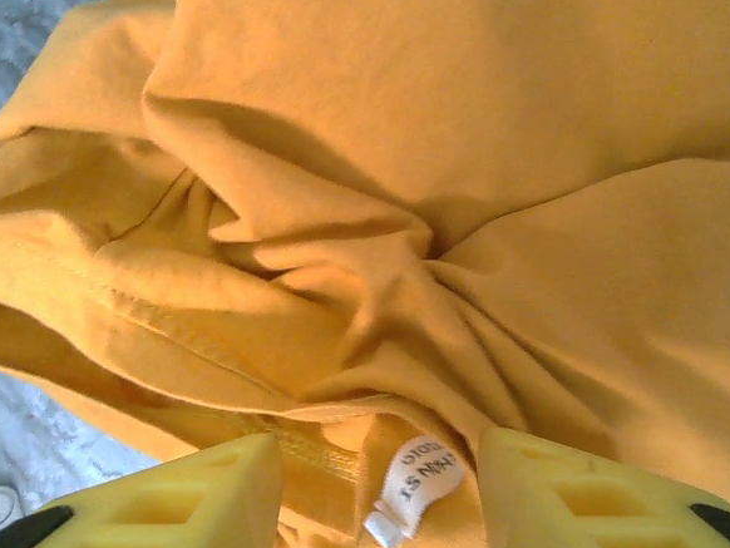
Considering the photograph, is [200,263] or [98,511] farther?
[200,263]

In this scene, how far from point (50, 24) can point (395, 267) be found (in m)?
0.24

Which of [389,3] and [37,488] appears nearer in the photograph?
[389,3]

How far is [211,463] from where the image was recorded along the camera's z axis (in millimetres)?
78

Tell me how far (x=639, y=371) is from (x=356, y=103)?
10.4 centimetres

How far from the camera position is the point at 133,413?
0.547 feet

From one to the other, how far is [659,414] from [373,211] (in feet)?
0.31

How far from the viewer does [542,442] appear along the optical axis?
83 millimetres

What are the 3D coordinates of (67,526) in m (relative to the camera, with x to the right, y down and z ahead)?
(-0.037, 0.032, 0.062)

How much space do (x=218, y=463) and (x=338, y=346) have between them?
6.6cm

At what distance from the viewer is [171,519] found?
74mm

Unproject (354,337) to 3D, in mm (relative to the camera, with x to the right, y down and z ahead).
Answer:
(-3, 18, 138)

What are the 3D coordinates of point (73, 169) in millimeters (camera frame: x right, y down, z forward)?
(-89, -32, 150)

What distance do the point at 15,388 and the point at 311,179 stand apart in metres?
0.28

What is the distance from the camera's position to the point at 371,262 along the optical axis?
0.14 meters

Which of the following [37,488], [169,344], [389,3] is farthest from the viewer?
[37,488]

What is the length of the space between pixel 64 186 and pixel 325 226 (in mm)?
80

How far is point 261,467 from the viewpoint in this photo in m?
0.08

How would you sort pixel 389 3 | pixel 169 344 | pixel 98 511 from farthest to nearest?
1. pixel 169 344
2. pixel 389 3
3. pixel 98 511

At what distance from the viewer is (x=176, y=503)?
0.07 metres

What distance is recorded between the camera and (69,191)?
0.15 m

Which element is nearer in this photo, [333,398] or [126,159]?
[333,398]

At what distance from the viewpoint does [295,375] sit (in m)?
0.14
